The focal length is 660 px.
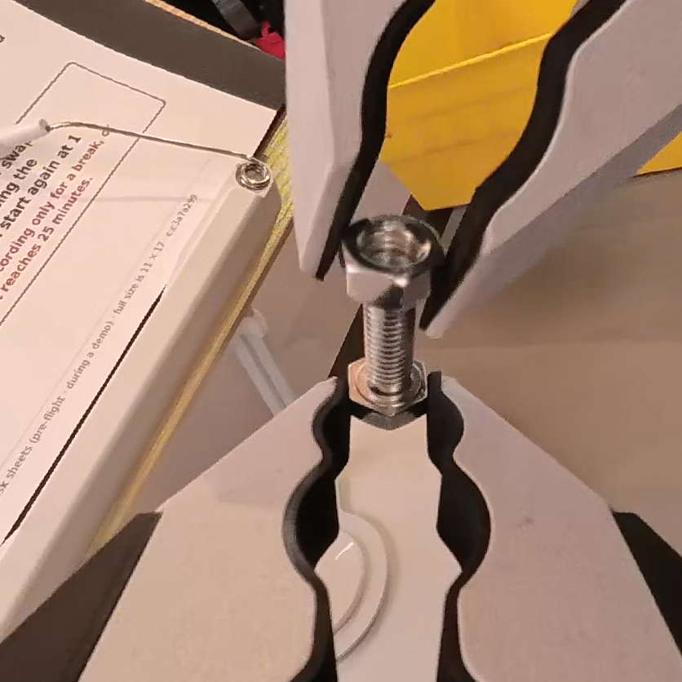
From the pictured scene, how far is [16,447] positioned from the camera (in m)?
0.201

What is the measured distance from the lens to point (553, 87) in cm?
10.3

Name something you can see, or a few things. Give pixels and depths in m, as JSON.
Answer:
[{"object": "nut", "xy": [387, 253], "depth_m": 0.118}, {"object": "bolt", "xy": [384, 346], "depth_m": 0.127}]

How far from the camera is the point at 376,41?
0.329ft

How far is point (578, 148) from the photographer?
3.94 inches

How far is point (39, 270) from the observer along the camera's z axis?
233mm
